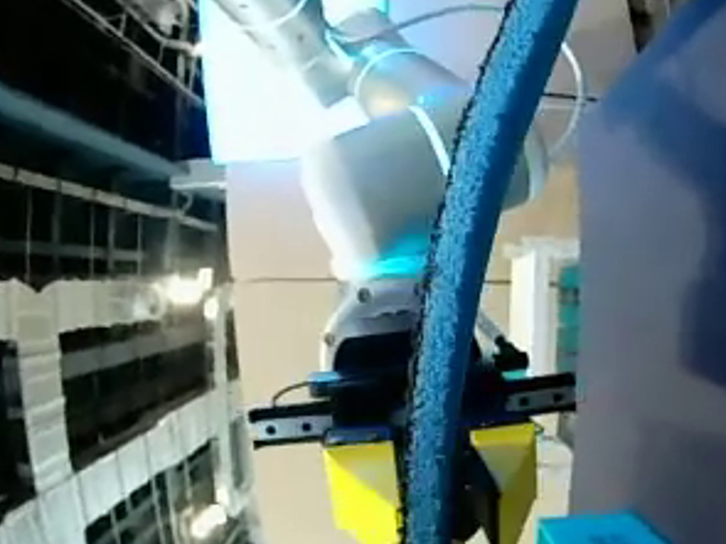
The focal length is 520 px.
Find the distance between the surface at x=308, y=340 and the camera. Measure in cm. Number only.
221.8
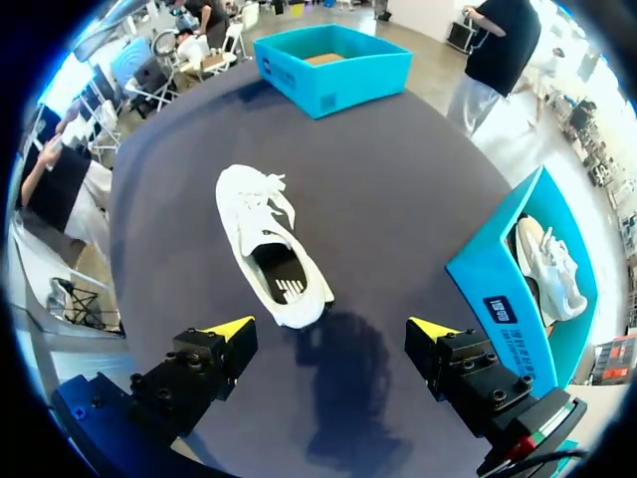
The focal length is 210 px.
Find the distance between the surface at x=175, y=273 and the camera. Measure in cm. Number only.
31.1
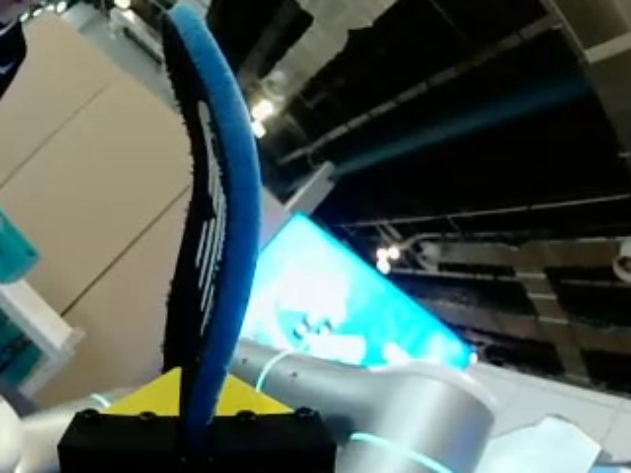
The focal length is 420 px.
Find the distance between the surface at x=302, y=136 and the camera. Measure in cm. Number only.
708.2
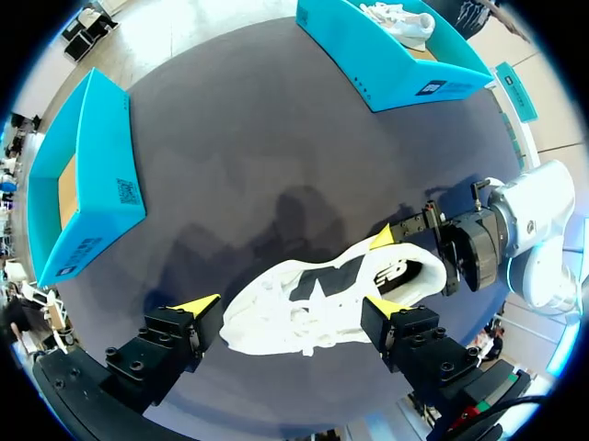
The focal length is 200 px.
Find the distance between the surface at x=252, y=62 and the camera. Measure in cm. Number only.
25.4
